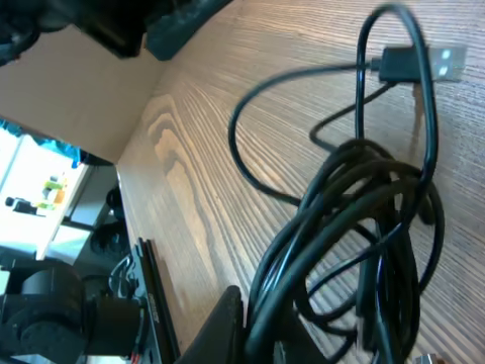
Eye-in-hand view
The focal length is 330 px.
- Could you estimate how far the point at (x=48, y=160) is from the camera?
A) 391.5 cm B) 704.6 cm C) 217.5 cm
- C
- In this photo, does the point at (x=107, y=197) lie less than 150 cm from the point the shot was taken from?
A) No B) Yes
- A
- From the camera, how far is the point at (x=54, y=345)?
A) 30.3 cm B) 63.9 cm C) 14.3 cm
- A
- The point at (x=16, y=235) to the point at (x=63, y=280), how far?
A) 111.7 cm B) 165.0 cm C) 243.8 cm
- C
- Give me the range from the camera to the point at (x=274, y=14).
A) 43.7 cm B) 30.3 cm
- A
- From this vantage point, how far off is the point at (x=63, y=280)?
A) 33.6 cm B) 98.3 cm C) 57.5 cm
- A
